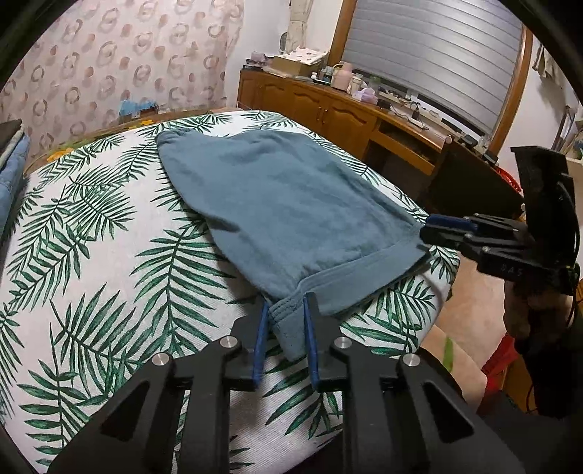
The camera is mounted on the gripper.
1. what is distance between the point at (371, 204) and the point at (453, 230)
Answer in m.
0.097 m.
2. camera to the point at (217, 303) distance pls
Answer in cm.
13.4 cm.
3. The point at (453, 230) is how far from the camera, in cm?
16.8 cm.
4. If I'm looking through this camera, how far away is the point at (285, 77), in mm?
1389 mm.
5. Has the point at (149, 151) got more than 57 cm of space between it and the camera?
Nope.
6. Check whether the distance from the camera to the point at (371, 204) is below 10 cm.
Nope.
